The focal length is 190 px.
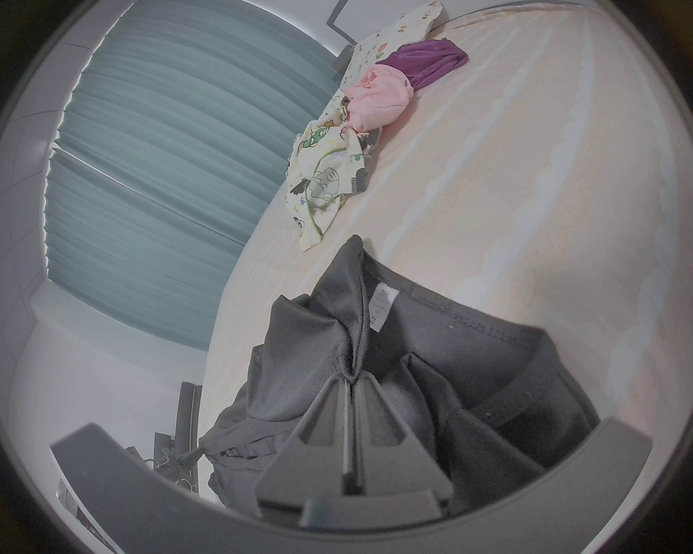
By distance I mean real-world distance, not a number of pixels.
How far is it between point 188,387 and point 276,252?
2.278m

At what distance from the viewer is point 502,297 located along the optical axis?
75 mm

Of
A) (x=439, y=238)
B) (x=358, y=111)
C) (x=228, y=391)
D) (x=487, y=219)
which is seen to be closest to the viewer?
(x=487, y=219)

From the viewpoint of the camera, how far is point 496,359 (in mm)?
66

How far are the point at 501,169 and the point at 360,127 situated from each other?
183 mm

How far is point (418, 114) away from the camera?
19.8 cm

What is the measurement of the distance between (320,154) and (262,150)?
1340mm

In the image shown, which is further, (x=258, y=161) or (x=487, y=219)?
(x=258, y=161)

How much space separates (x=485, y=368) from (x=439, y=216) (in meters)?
0.101

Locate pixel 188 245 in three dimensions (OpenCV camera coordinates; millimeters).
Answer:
(-1351, -268, 1296)

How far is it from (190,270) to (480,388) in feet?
6.623

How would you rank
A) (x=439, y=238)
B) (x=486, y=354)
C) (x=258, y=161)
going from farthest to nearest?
(x=258, y=161) → (x=439, y=238) → (x=486, y=354)

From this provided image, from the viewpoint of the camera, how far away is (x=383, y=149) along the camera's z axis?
0.748 feet

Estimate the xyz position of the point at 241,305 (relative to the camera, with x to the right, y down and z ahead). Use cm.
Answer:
(-30.9, 8.5, 50.5)

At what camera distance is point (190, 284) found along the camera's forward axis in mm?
1487

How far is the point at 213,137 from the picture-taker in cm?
94.7

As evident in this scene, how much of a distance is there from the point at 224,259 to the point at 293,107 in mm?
1369

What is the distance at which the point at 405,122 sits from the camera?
0.216 meters

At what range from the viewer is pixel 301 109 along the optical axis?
107.1cm

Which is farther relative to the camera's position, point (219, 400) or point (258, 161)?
point (258, 161)

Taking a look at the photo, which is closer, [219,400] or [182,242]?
[219,400]

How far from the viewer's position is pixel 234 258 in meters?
1.542

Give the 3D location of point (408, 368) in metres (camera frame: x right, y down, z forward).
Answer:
(0.034, 0.050, 0.092)
